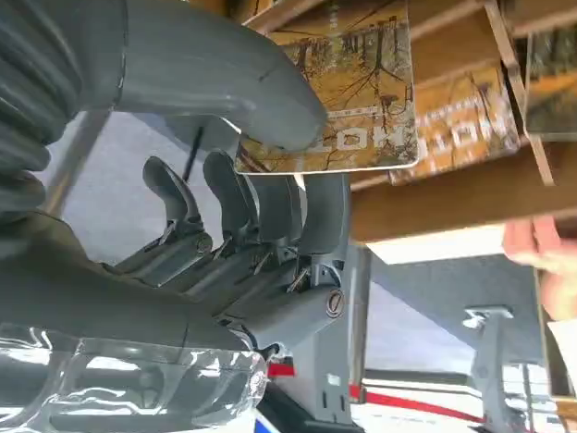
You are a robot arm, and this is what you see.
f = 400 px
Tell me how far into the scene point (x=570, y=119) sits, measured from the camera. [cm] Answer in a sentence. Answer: Point (x=570, y=119) appears at a camera distance of 11.2 centimeters.
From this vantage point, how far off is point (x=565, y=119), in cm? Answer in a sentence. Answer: The camera is separated from point (x=565, y=119) by 11.3 centimeters.
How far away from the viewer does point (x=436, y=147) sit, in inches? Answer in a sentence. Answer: From the lens, point (x=436, y=147) is about 5.5 inches away.
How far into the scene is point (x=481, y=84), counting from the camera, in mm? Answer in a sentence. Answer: In this image, the depth of point (x=481, y=84) is roughly 132 millimeters.
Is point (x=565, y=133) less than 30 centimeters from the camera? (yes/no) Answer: Yes
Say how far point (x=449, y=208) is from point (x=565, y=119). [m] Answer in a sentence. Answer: distance from point (x=449, y=208) to point (x=565, y=119) is roughly 0.053 meters
